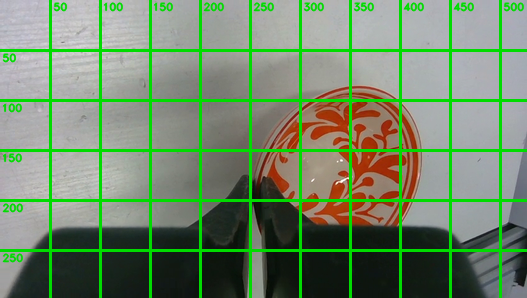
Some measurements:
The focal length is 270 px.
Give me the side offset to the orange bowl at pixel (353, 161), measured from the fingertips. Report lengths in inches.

2.7 right

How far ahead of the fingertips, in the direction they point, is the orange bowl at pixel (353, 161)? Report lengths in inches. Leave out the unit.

1.2

